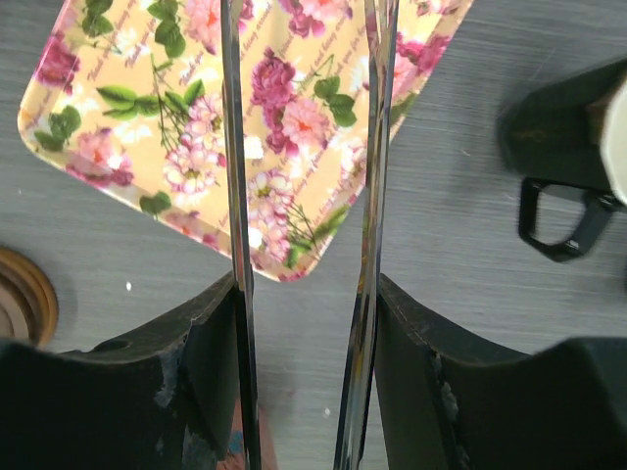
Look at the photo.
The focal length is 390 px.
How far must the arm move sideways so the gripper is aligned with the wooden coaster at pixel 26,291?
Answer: left: 189mm
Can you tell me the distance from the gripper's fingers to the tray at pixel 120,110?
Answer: roughly 191mm
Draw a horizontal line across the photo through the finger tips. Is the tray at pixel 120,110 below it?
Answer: no
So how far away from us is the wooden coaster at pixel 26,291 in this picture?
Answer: roughly 253mm
